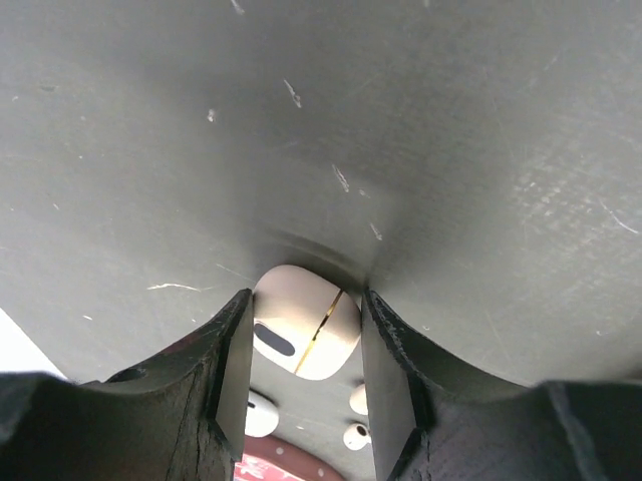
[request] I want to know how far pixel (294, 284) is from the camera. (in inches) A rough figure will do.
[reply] It's roughly 6 in from the lens.
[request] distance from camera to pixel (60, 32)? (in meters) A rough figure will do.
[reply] That's 0.11 m.
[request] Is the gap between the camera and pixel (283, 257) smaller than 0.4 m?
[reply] Yes
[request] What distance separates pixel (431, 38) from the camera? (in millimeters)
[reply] I'd say 80 mm.
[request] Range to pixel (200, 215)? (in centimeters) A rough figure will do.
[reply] The depth is 15 cm.
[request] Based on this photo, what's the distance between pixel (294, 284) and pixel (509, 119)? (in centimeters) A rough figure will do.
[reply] It's about 9 cm.
